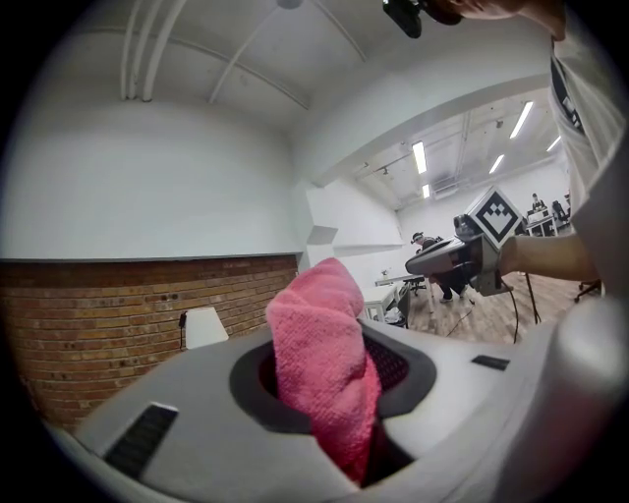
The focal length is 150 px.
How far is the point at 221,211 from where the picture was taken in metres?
0.914

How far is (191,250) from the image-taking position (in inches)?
28.08

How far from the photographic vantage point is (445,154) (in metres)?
2.535

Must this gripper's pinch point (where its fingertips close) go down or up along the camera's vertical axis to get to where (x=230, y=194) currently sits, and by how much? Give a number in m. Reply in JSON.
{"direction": "up", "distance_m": 0.462}

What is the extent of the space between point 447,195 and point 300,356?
19.144ft

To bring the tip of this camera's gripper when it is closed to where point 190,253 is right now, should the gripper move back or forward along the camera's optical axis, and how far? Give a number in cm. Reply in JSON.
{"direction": "forward", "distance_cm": 59.5}

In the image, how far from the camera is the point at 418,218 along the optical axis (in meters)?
4.453

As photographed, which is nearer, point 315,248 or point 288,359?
point 288,359

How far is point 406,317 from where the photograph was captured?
1.304m

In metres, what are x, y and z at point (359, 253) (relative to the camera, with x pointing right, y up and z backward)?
(0.660, -0.115, -2.543)

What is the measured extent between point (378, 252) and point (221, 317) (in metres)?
3.163

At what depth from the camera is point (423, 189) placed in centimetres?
383.7

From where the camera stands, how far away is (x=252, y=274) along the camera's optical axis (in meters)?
1.100

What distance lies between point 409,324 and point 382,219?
267.1cm

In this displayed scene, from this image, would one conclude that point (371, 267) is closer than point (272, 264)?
No

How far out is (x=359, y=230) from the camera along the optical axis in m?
2.457

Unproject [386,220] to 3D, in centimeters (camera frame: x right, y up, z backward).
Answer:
(187.8, 77.4, -403.9)

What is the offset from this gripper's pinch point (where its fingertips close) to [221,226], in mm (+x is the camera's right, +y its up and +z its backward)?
(-686, 196, -784)

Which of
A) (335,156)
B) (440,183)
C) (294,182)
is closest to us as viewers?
(335,156)

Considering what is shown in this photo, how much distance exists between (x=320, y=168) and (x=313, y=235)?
0.658m

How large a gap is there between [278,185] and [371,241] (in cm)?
194.7

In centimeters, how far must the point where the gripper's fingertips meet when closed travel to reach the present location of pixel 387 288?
188.1

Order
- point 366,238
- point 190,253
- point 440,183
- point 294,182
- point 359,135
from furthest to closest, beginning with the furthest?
point 440,183 > point 366,238 > point 294,182 > point 359,135 > point 190,253

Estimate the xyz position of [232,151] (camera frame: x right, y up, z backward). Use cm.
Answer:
(-79.0, 85.1, -106.8)

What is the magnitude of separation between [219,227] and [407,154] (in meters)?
3.360

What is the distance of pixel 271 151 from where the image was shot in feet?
4.699
